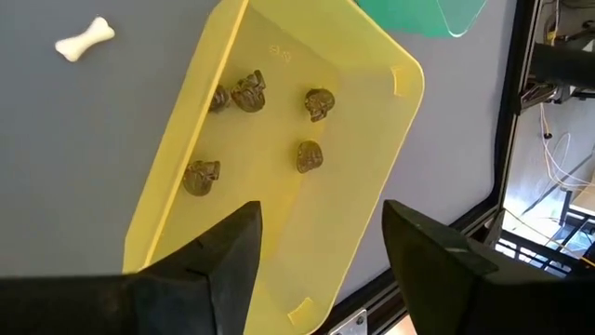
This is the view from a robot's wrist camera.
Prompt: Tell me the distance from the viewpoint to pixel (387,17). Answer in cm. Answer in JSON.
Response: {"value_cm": 21.6}

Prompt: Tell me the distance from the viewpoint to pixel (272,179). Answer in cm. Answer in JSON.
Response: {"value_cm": 22.3}

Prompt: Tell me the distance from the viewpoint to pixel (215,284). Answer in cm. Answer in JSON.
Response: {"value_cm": 6.1}

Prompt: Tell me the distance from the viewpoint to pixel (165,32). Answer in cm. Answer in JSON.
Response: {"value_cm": 15.8}

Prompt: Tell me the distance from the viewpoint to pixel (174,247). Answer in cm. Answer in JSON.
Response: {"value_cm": 19.4}

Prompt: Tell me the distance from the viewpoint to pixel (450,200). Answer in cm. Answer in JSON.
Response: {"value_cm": 38.7}

